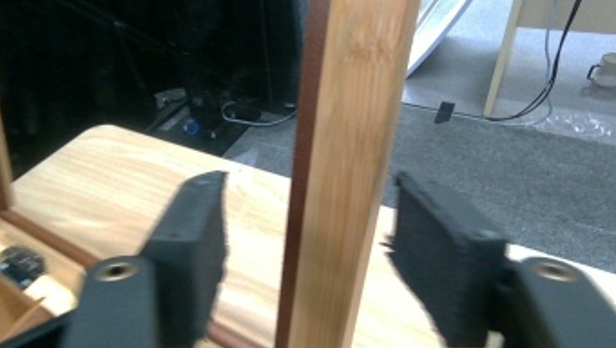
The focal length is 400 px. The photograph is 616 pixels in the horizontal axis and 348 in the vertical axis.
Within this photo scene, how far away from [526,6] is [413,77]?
21.85 inches

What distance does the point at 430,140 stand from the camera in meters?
1.460

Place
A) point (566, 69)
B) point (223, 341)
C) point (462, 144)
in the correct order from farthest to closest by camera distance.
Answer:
point (566, 69)
point (462, 144)
point (223, 341)

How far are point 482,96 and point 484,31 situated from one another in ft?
1.913

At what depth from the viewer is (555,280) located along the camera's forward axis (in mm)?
67

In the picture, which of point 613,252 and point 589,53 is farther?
point 589,53

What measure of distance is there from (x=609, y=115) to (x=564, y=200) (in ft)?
1.600

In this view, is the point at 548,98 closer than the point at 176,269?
No

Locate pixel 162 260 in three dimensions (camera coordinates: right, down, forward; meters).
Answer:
(-0.027, 0.016, 0.070)

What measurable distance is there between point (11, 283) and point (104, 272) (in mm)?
188

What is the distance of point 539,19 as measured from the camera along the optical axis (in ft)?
4.019

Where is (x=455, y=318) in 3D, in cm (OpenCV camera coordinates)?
(2.7, 2.7, 7.5)

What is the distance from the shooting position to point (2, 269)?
20.4 cm

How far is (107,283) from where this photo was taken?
0.201 ft

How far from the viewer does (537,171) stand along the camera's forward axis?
4.265ft

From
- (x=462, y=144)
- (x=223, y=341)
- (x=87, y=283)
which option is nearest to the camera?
(x=87, y=283)

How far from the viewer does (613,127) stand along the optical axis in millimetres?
1411

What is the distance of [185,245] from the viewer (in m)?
0.070

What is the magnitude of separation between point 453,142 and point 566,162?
0.339 m

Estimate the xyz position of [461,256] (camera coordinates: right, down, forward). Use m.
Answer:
(0.027, 0.015, 0.072)

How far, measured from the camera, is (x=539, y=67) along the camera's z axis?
5.575 ft

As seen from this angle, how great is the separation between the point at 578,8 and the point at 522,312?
1.392m

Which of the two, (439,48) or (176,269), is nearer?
(176,269)
